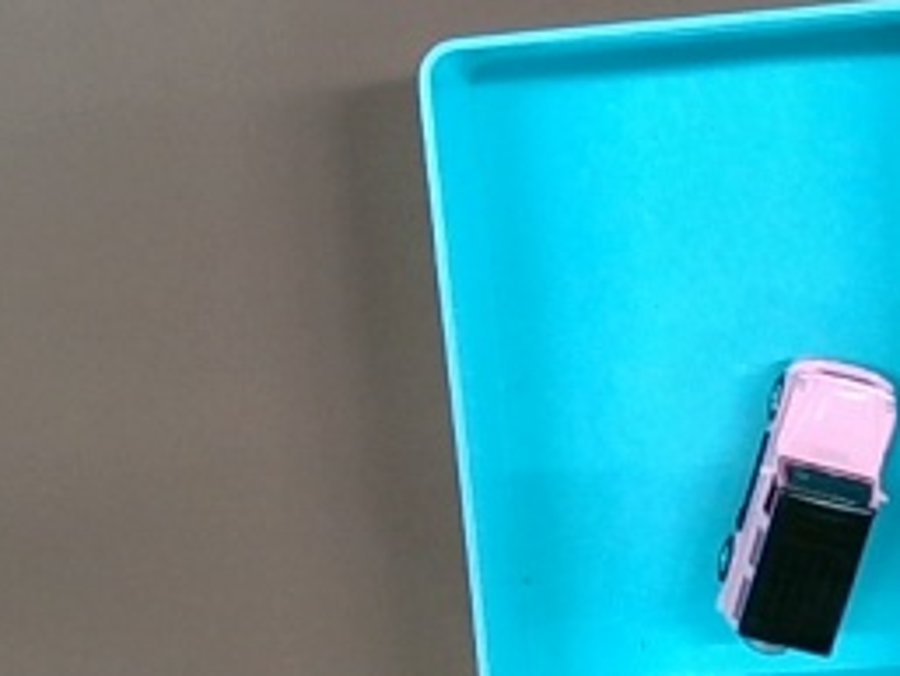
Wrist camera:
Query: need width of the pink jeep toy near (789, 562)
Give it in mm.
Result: 52
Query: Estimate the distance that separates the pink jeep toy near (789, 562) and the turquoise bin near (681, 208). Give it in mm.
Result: 159
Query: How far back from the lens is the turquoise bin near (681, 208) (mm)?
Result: 599
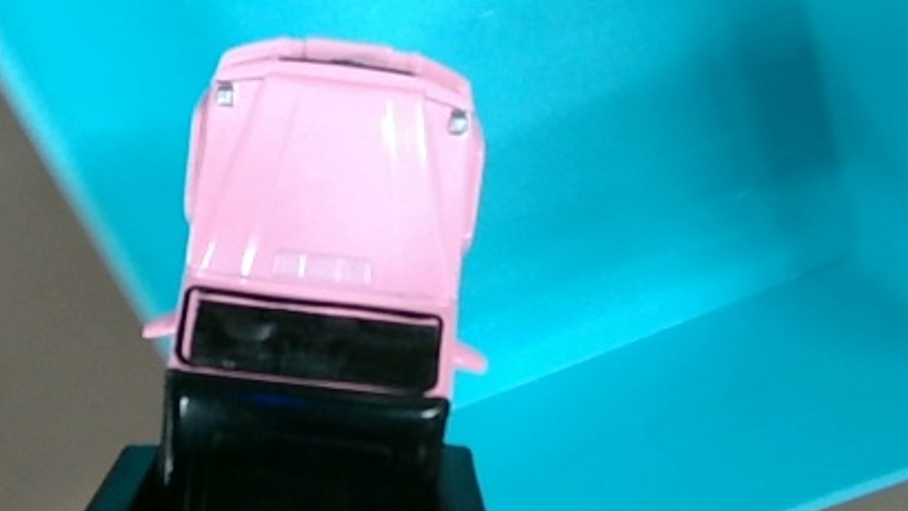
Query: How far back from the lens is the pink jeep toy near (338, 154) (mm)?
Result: 136
